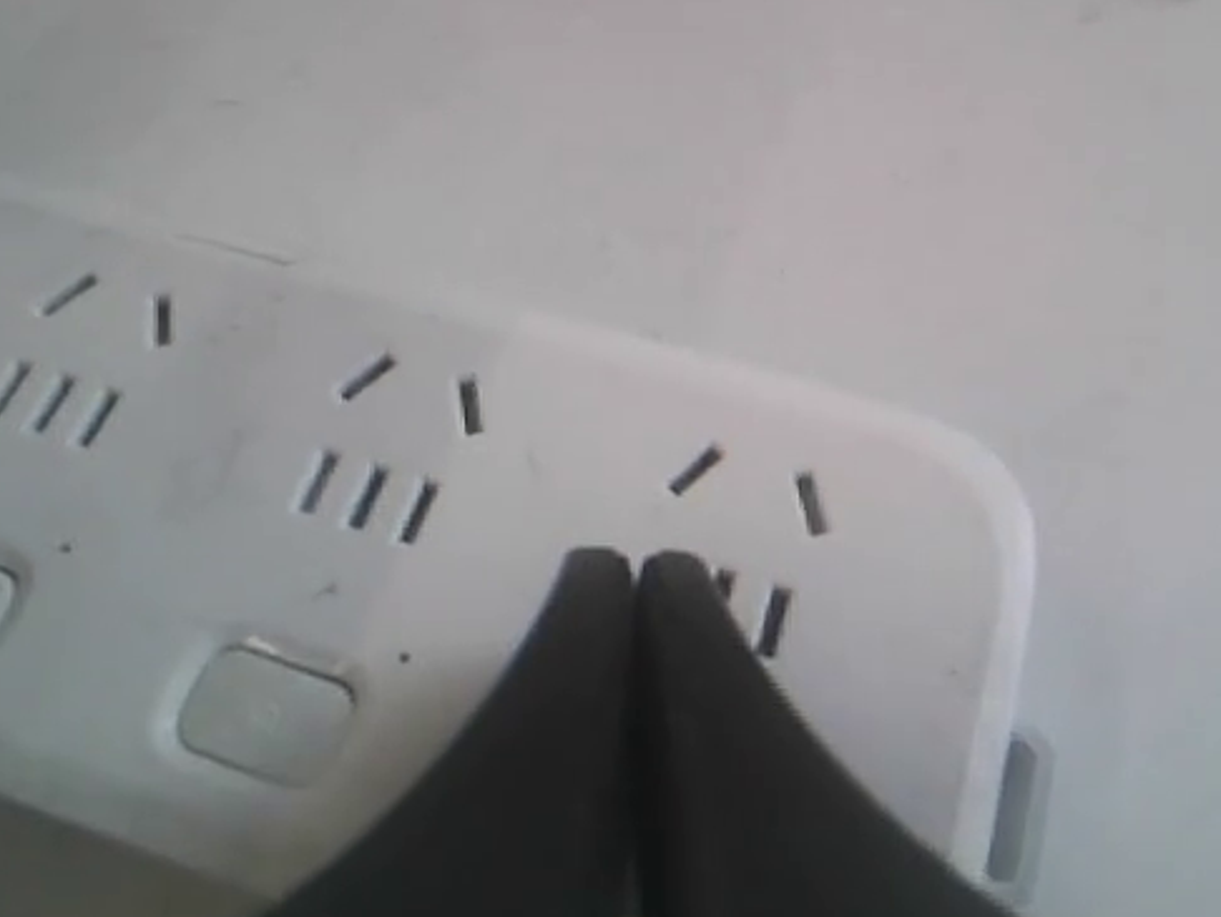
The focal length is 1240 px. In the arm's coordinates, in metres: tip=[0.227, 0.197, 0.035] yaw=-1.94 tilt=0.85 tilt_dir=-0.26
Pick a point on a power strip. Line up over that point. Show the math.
Power strip: pixel (204, 526)
Spot straight below the gripper: (659, 712)
Offset right in the picture ≈ -0.047 m
Offset up in the picture ≈ 0.015 m
Picture right, in the arm's axes = (cos(yaw), sin(yaw)) = (cos(-1.94), sin(-1.94)) = (-0.361, -0.933)
Picture up, in the arm's axes = (-sin(yaw), cos(yaw)) = (0.933, -0.361)
Move = offset right × picture right + offset up × picture up = -0.047 × (-0.361, -0.933) + 0.015 × (0.933, -0.361) = (0.031, 0.038) m
Goal = tip + move = (0.227, 0.197) + (0.031, 0.038) = (0.258, 0.235) m
Distance to move = √(0.031² + 0.038²) = 0.049 m
Lined up already (within 0.02 m)? 0.049 ≥ 0.02, so no
